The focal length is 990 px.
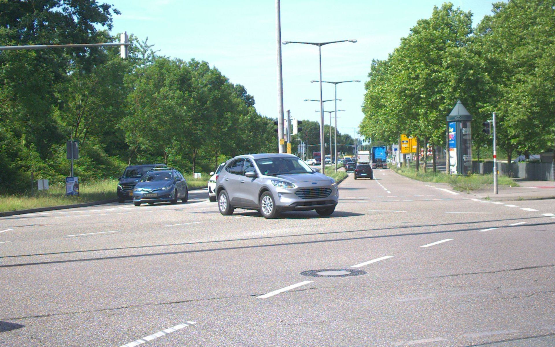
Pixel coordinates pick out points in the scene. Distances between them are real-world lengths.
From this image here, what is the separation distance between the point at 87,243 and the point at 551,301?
35.8 feet

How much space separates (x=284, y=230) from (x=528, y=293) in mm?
10377

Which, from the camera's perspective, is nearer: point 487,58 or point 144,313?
point 144,313

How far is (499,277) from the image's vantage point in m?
12.3

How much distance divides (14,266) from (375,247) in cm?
584

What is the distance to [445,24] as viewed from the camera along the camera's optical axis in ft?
239

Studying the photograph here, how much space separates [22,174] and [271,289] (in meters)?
46.6

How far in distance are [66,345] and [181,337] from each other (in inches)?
38.8

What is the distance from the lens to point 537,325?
8.92 metres

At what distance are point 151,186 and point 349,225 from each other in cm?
1973

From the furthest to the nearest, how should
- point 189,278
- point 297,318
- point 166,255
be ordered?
point 166,255 → point 189,278 → point 297,318

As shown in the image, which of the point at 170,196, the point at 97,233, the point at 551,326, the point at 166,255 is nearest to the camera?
the point at 551,326

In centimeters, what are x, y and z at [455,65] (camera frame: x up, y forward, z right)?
(727, 6922, 1260)

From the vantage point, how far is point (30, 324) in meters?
9.59

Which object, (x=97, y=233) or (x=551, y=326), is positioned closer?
(x=551, y=326)

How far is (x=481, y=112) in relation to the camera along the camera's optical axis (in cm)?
7114

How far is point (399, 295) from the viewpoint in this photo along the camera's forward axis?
10.9 metres

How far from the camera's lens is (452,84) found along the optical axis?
70.7 meters

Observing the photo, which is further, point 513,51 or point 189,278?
point 513,51

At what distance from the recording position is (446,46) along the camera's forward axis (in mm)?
71138

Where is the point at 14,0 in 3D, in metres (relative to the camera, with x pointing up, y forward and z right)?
(8.04, 47.29, -12.46)

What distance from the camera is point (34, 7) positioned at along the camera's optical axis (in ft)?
169

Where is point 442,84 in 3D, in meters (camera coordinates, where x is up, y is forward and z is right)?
(6.17, 71.75, 12.11)
